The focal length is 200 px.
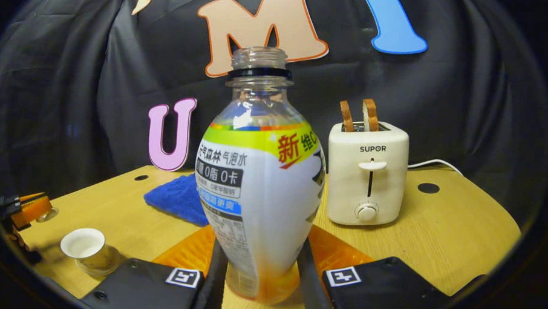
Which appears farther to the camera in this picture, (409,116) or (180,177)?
(180,177)

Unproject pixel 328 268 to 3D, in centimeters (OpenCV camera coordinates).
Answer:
(2.7, 6.4, 7.8)

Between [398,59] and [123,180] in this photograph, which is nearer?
[398,59]

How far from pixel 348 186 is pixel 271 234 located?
236mm

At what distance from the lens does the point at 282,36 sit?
44.1cm

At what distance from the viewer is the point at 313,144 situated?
7.9cm

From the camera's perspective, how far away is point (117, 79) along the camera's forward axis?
2.310ft

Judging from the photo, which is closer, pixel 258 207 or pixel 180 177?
pixel 258 207

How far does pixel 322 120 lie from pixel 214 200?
49.0 centimetres

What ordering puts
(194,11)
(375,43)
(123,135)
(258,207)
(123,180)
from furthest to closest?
(123,135) > (123,180) > (194,11) > (375,43) > (258,207)

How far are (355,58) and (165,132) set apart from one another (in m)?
0.781

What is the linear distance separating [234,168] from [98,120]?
1.126 m

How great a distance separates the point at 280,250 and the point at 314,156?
5.1 cm

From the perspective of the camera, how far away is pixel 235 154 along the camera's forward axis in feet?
0.220

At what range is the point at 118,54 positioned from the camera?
26.27 inches

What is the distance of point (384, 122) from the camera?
0.463 metres

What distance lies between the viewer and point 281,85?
8.3 centimetres

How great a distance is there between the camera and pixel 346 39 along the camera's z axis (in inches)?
16.11

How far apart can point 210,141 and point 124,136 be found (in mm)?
1020

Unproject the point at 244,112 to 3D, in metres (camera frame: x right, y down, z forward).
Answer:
(-0.012, -0.019, 0.076)

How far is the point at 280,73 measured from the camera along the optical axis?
7.9 cm

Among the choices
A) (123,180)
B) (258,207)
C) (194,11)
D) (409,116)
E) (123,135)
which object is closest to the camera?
(258,207)

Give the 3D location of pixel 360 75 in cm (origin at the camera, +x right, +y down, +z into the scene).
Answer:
(23.3, -23.1, 44.2)
